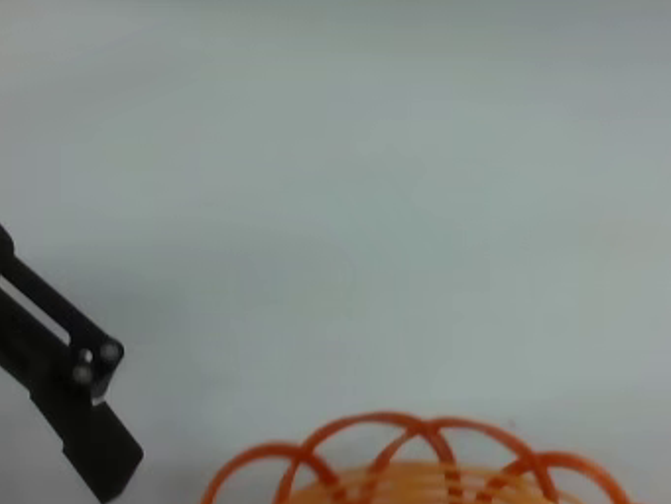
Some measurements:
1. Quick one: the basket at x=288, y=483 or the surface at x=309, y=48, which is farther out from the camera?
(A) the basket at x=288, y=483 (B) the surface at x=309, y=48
B
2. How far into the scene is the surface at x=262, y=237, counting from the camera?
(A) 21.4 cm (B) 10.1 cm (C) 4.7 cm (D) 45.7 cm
D
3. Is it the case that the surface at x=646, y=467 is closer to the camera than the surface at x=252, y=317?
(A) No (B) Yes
B
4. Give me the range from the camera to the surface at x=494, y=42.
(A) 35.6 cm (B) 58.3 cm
B
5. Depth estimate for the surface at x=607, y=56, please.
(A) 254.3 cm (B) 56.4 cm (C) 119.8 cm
B
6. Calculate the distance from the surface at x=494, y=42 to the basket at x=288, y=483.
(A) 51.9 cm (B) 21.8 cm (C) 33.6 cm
C
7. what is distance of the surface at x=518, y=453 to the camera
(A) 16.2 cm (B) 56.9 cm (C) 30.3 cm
C
